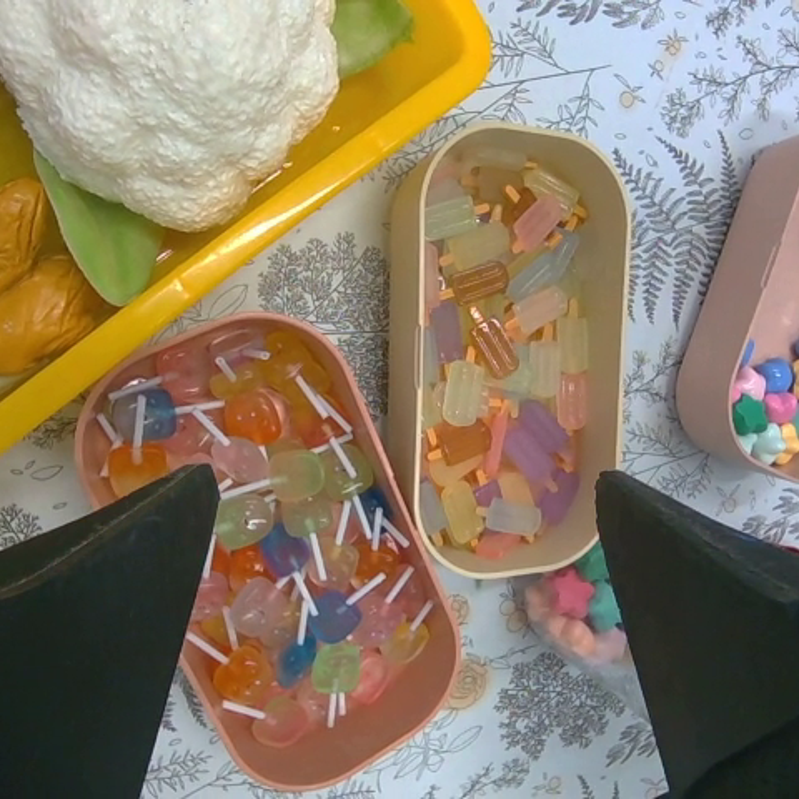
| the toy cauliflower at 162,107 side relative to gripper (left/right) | Left. |
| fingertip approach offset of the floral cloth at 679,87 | 0.269 m. |
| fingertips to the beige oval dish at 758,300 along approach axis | 0.165 m. |
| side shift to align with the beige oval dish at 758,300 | Right by 0.173 m. |
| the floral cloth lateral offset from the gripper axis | Right by 0.143 m. |
